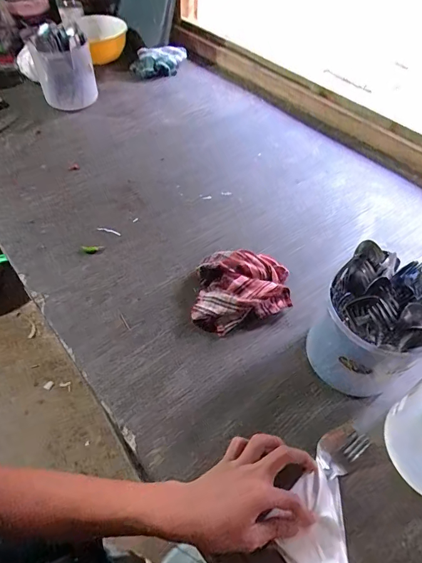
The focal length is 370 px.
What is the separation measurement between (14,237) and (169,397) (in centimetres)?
44.0

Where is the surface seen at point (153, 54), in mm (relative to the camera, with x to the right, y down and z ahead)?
(-169, -663, 1092)

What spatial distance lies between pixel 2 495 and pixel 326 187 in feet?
2.454

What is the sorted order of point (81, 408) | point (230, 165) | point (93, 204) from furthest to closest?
point (81, 408) > point (230, 165) > point (93, 204)

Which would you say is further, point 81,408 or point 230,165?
point 81,408

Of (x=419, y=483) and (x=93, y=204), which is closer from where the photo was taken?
(x=419, y=483)

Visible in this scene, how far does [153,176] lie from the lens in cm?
81.6

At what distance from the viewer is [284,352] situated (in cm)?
56.1

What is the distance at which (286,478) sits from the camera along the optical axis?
1.446 feet

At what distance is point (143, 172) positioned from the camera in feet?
2.689

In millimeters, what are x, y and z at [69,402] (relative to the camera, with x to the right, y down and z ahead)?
(-560, 481, 1483)

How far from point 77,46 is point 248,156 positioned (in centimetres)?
48.1

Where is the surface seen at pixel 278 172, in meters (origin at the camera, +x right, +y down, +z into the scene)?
(0.152, -0.244, 0.839)

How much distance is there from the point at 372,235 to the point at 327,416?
0.373m

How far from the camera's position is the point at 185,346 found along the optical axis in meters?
0.555

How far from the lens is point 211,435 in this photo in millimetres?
483

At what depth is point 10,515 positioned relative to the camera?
0.347 meters

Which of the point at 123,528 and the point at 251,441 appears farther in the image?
the point at 251,441

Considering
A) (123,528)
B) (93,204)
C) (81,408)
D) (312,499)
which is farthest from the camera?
(81,408)

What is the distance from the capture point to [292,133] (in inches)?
37.64

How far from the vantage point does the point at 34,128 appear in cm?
90.9

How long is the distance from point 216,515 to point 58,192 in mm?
658

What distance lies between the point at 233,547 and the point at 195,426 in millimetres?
145
